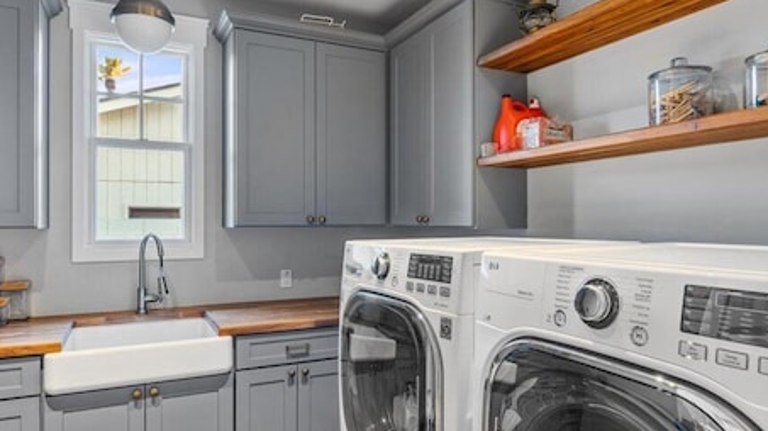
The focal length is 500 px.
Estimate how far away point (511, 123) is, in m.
2.264
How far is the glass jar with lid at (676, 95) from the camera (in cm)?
156.0
